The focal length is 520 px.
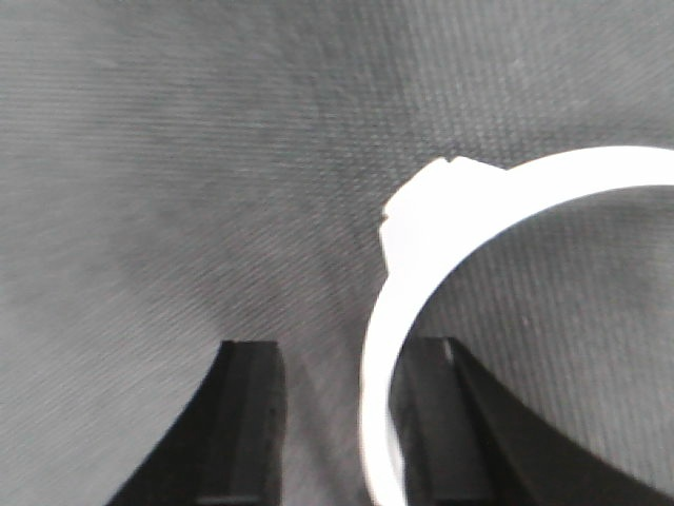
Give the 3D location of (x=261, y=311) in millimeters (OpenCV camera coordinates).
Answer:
(-19, 19, 134)

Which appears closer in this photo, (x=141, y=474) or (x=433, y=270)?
(x=141, y=474)

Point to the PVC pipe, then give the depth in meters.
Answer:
(422, 227), 0.111 meters

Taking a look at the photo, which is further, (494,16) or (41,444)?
(41,444)

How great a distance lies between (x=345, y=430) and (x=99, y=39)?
0.114 m

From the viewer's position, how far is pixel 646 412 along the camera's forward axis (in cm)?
12.9

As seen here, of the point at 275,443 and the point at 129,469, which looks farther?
the point at 129,469

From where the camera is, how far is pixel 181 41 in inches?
4.75

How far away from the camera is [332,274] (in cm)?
13.0

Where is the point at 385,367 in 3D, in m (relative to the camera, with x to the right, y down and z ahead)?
(0.010, 0.027, 0.108)

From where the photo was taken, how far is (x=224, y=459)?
0.255 feet

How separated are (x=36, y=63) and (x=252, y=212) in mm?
60

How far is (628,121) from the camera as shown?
11.7 centimetres

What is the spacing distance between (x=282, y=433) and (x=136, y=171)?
70 millimetres

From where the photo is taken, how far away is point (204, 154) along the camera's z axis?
12.6cm

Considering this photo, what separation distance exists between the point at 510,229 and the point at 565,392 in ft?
0.140

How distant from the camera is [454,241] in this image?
100mm

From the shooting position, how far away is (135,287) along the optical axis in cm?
13.5
